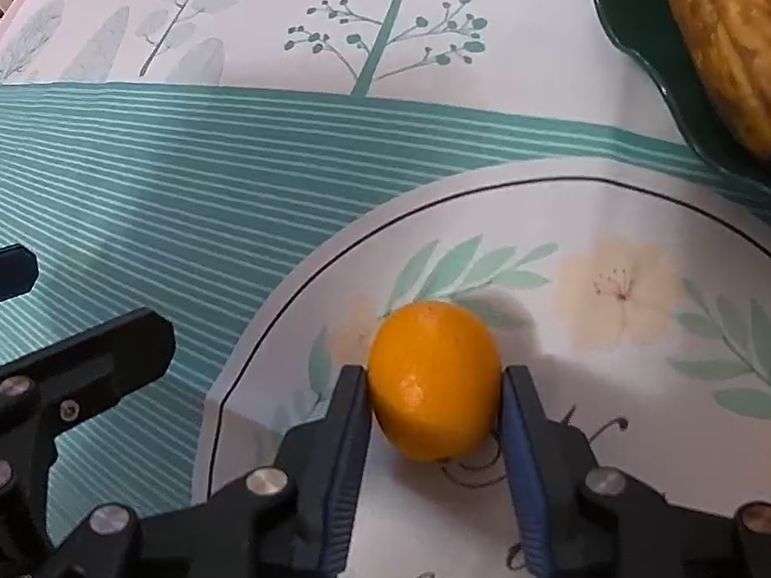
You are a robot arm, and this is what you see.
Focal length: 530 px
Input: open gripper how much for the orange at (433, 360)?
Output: Approx. 2.8 cm
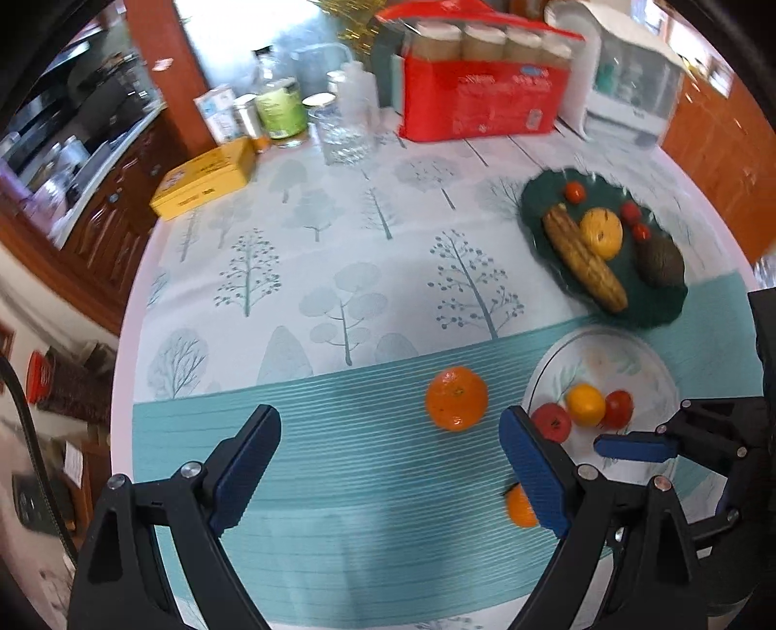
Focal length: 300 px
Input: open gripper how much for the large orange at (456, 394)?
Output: Approx. 4.4 cm
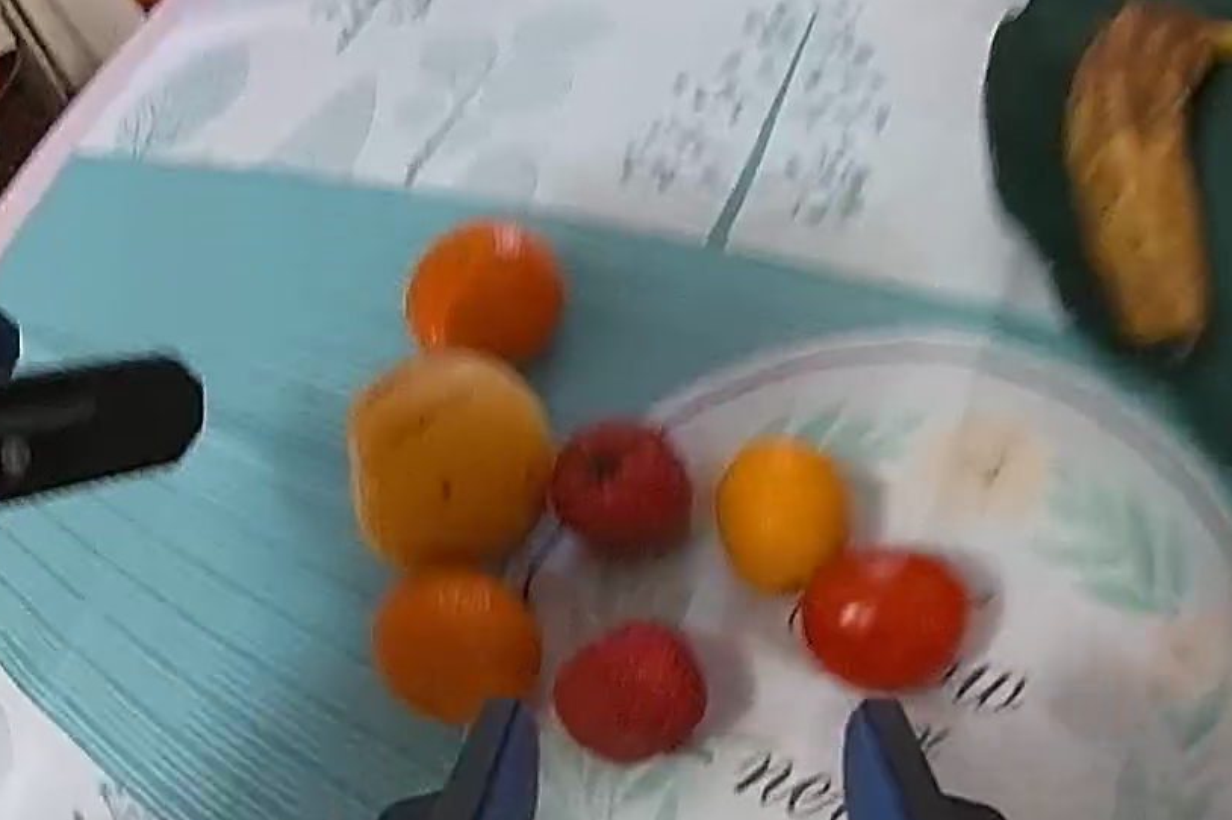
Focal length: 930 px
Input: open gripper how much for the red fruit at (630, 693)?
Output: Approx. 3.2 cm
